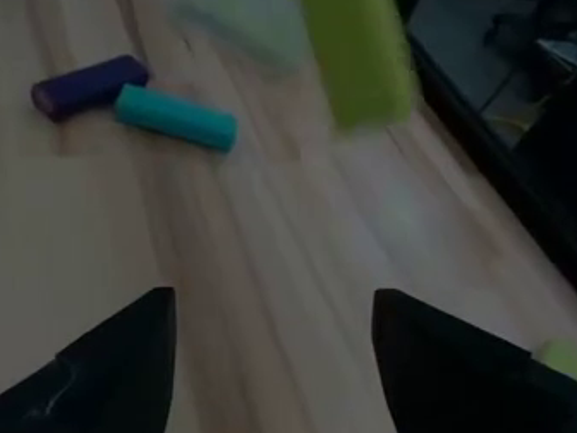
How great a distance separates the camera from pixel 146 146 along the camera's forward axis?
33.3cm

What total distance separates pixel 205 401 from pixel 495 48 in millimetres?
3031

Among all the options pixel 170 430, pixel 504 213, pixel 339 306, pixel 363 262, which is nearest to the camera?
pixel 170 430

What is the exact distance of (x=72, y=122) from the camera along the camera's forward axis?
323mm

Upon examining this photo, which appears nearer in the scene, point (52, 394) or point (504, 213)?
point (52, 394)

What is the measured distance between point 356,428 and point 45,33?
1.063 ft

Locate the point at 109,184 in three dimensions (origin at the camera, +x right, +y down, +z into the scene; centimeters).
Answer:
(-10.1, -1.8, 30.1)

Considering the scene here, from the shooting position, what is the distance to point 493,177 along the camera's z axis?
0.44 m

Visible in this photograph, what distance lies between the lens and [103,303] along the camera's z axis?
0.825ft

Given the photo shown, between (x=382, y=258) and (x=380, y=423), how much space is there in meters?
0.11

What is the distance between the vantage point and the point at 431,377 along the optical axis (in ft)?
0.28

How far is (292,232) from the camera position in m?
0.33

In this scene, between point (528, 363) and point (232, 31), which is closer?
point (528, 363)

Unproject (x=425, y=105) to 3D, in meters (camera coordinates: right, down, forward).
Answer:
(0.114, -0.094, 0.490)

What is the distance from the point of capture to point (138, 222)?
29.1 cm

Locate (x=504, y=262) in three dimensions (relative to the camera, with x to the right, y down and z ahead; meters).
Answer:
(0.139, 0.030, 0.383)

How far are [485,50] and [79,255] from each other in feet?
9.64

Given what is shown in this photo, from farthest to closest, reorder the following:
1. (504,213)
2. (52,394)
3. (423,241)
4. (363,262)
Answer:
(504,213), (423,241), (363,262), (52,394)

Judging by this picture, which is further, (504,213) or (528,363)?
(504,213)

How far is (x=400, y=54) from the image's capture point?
0.537ft

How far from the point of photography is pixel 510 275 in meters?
0.38

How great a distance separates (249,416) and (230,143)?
0.17 metres

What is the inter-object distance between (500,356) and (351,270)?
0.25 metres
